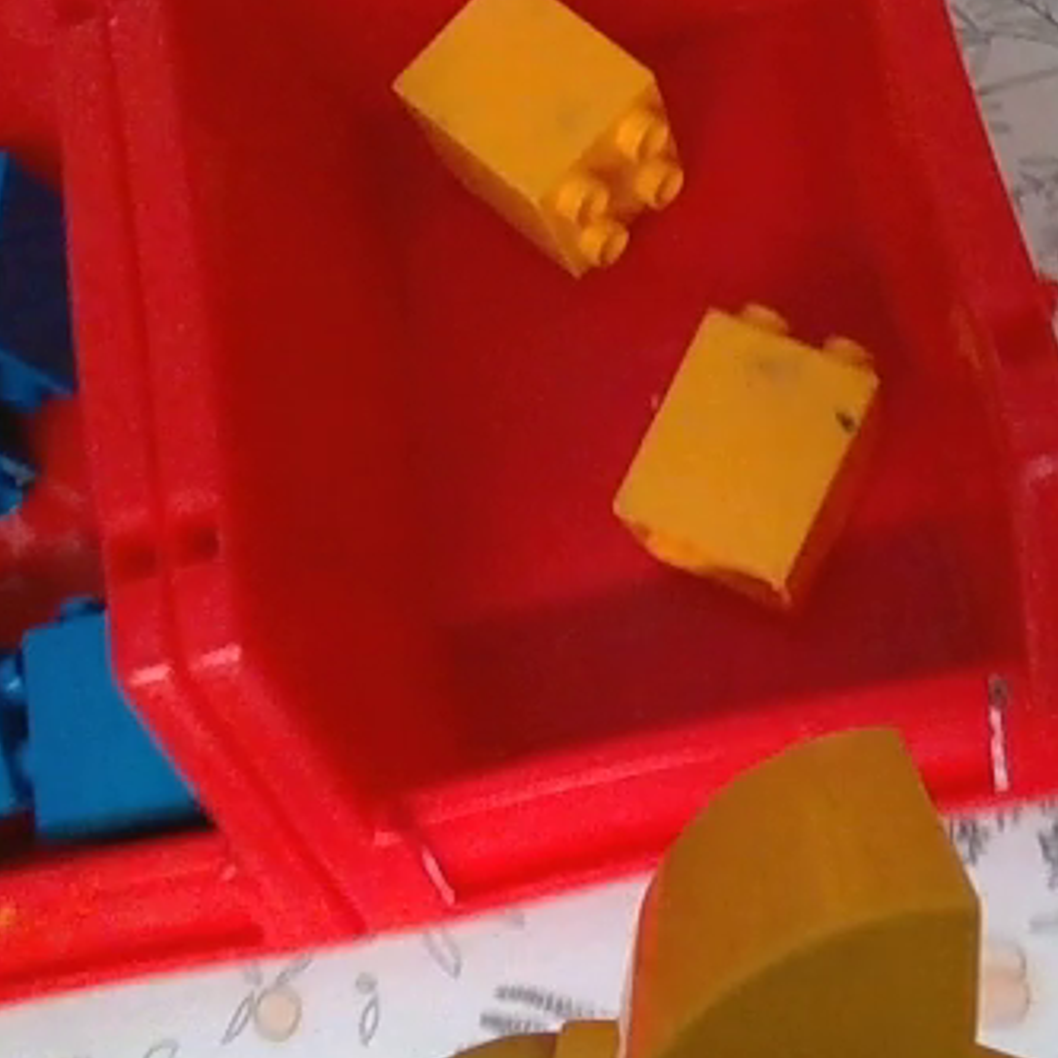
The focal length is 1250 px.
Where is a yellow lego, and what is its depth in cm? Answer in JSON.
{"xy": [535, 106], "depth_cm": 22.0}
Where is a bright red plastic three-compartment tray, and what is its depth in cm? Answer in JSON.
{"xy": [338, 455], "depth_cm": 20.7}
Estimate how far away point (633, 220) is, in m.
0.248
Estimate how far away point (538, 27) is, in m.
0.222
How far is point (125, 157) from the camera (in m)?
0.181
